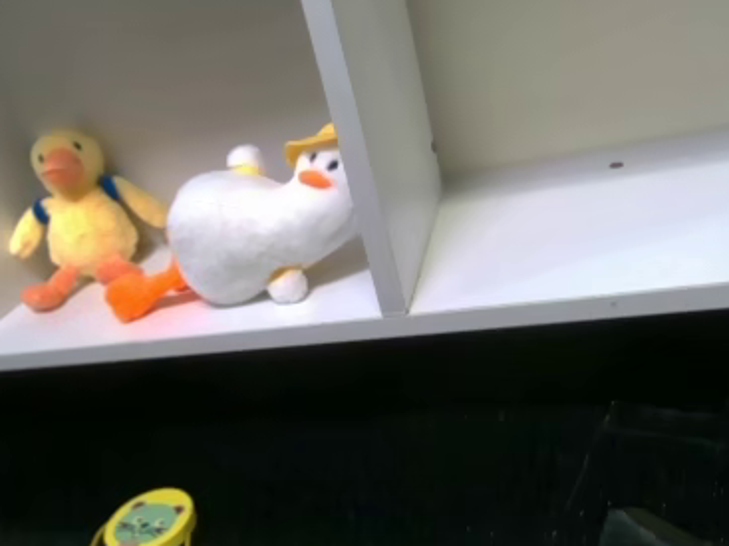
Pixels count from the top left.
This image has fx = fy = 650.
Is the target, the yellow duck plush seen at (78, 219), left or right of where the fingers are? Left
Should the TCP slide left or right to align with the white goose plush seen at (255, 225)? Left
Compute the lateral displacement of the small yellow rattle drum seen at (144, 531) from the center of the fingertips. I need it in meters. Left: 0.09 meters
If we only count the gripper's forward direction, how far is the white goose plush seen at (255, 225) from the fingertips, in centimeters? 25 centimeters
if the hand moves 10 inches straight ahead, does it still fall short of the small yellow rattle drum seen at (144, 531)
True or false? False
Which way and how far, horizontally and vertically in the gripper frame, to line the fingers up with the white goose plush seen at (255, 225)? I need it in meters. Left: 0.03 meters and down: 0.05 meters
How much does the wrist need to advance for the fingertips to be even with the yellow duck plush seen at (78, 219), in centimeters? 37 centimeters
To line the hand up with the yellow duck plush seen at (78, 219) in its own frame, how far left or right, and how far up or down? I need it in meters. Left: 0.17 meters and down: 0.09 meters
